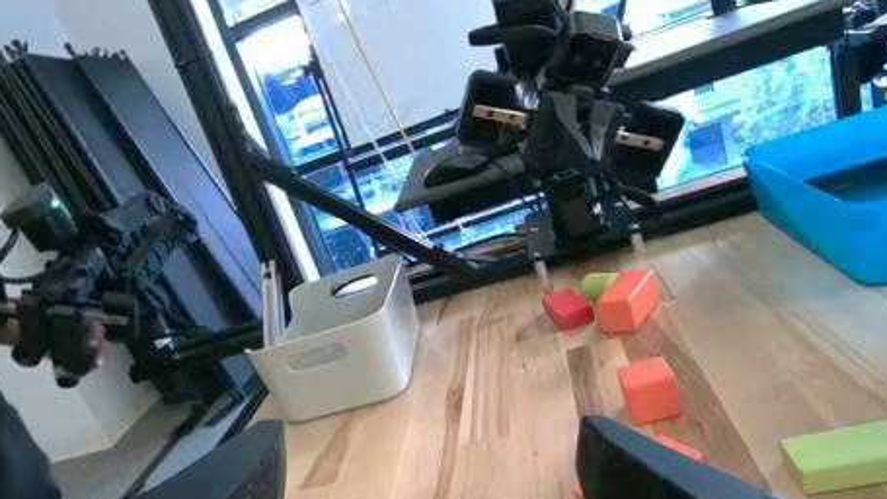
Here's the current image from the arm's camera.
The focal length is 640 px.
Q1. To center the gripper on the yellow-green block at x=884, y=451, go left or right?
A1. right

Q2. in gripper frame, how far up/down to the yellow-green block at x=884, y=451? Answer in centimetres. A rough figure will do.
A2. down by 10 centimetres

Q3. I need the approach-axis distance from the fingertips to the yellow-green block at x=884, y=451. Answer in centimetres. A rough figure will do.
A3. approximately 16 centimetres

